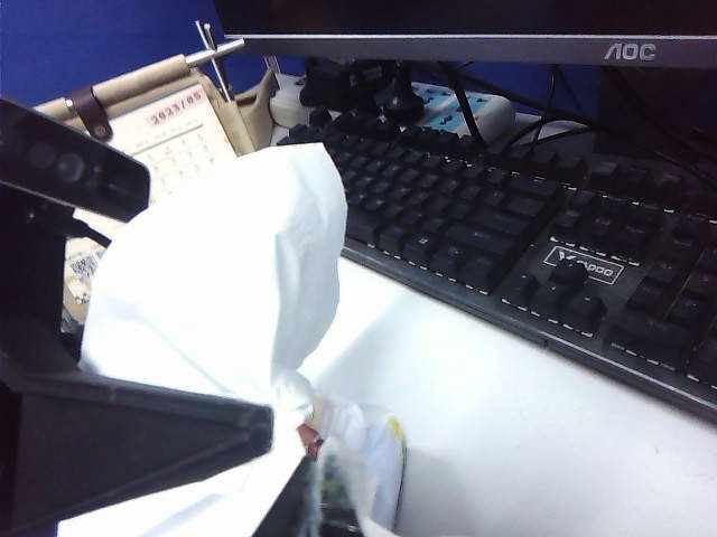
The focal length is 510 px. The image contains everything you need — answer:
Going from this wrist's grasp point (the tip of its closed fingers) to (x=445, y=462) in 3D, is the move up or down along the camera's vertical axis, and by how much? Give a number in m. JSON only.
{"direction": "down", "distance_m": 0.066}

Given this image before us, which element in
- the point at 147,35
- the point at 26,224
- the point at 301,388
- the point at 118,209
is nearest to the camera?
the point at 301,388

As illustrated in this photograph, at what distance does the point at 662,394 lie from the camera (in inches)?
9.86

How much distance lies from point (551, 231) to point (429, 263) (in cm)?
7.8

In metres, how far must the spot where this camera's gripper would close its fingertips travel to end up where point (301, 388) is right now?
0.04

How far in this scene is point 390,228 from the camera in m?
0.36

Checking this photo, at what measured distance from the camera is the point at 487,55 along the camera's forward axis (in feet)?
0.99

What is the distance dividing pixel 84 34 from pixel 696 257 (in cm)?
59.5

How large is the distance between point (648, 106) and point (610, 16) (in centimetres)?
10.9

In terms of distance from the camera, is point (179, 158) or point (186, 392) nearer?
point (186, 392)

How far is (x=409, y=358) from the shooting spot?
0.32 metres

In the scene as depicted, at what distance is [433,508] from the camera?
0.25 m

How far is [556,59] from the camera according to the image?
28.2 cm

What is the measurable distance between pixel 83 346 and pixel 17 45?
0.51 metres

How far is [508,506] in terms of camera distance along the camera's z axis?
246 millimetres

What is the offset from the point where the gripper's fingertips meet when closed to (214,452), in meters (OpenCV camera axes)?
(-0.028, 0.009, 0.030)

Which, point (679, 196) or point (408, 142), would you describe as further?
point (408, 142)

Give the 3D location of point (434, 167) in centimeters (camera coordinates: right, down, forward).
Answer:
(5.3, -7.6, 38.7)

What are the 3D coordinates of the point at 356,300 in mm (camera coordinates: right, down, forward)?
(-6, 24, 369)

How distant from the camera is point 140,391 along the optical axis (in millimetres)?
132

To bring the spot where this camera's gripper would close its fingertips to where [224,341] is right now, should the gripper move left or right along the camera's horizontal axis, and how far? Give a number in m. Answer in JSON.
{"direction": "left", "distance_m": 0.028}

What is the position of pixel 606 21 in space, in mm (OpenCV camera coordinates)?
(122, -124, 258)

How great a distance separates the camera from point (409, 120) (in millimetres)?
464

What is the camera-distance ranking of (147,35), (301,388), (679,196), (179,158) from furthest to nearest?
1. (147,35)
2. (179,158)
3. (679,196)
4. (301,388)

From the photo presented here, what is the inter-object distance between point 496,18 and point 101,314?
0.843ft

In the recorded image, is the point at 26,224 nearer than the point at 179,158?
Yes

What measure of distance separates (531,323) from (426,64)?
29.9 cm
